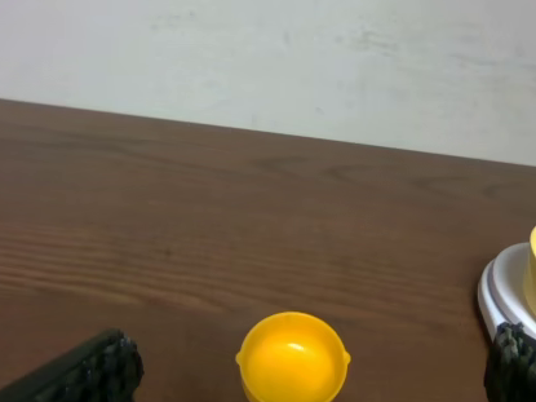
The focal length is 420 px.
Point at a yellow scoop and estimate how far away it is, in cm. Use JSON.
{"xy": [292, 357], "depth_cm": 27.3}
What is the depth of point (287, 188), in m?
0.479
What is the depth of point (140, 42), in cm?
53.9
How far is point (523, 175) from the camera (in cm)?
59.9
